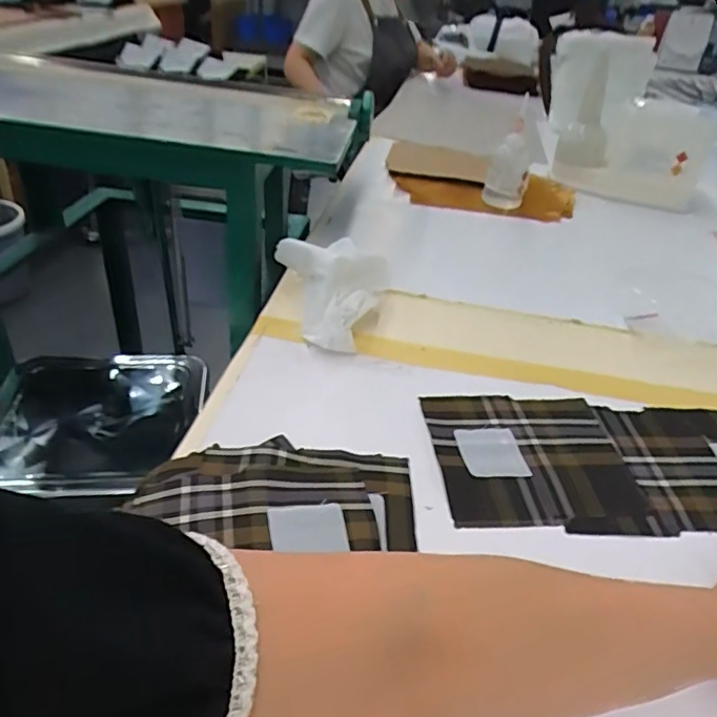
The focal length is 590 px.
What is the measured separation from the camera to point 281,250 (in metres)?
0.683

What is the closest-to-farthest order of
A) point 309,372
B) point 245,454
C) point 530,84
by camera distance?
point 245,454 < point 309,372 < point 530,84

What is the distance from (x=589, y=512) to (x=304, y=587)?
0.311 meters

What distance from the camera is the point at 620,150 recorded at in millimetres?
1112

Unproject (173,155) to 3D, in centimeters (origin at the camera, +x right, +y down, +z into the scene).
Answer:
(-23.2, -25.6, 74.5)

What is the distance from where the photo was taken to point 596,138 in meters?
1.154

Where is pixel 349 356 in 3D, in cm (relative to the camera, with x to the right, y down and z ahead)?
(-0.9, -0.2, 60.6)

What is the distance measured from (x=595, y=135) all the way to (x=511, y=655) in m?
1.133

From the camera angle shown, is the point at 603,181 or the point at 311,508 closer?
the point at 311,508

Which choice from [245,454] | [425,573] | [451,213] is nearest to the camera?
[425,573]

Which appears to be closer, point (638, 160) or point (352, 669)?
point (352, 669)

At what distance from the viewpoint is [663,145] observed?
1.072 metres

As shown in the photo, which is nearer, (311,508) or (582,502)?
(311,508)

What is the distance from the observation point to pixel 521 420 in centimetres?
55.0

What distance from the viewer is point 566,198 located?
1.063m

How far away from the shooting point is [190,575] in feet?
0.626

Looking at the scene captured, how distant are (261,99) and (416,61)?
1193mm

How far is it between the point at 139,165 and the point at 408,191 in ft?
1.545

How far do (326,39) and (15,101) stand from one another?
991mm

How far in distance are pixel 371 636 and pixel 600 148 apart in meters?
1.176

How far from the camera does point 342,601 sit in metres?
0.240

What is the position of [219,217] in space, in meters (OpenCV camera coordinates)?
(-0.278, -0.282, 1.179)

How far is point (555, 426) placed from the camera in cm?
54.8
